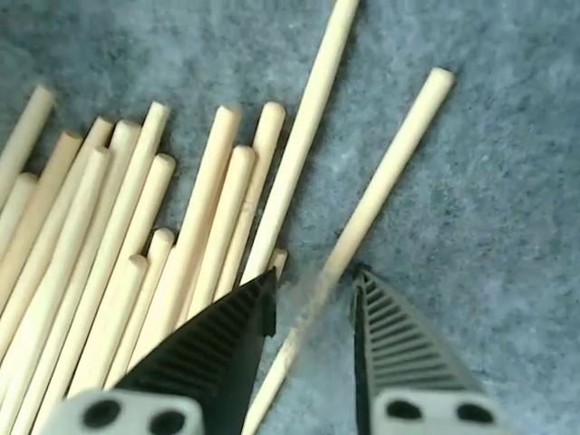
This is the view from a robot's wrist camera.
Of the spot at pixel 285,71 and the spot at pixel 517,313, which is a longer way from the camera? The farther one is the spot at pixel 517,313.
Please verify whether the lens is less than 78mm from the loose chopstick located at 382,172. no
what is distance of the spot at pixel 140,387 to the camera The spot at pixel 140,387 sits about 82mm away.
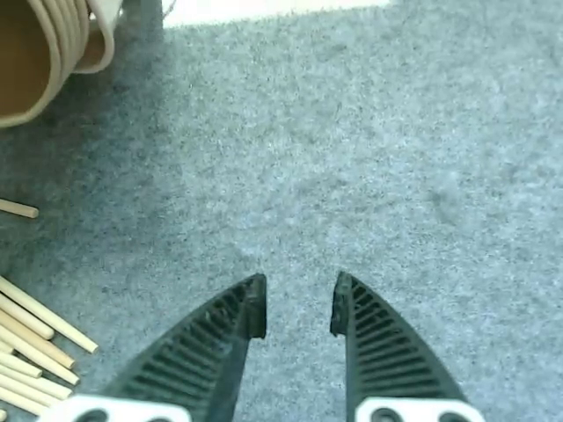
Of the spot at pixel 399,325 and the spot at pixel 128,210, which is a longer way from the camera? The farther one is the spot at pixel 128,210.
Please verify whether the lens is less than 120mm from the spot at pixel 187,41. no
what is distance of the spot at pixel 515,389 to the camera The spot at pixel 515,389 sits about 187mm away.
